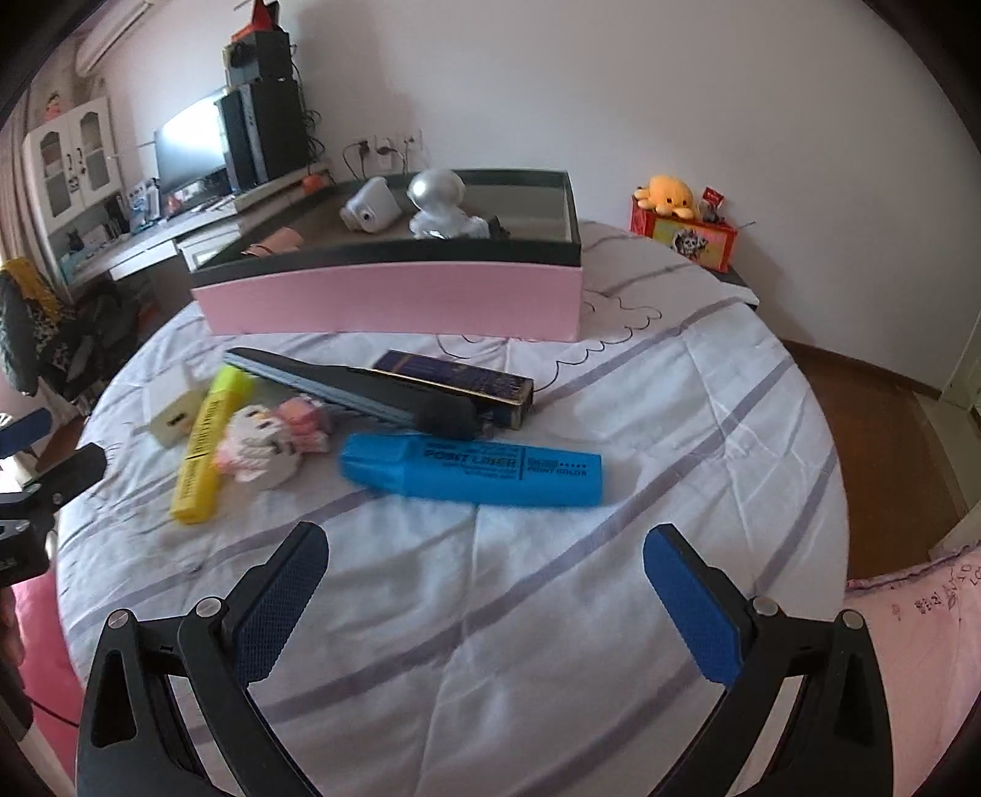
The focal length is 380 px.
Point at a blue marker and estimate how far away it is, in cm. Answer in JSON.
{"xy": [420, 466], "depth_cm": 13.3}
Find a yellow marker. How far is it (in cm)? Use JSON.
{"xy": [195, 496], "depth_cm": 12.6}
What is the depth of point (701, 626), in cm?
6.6
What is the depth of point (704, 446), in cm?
14.5
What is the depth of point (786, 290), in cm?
111.0
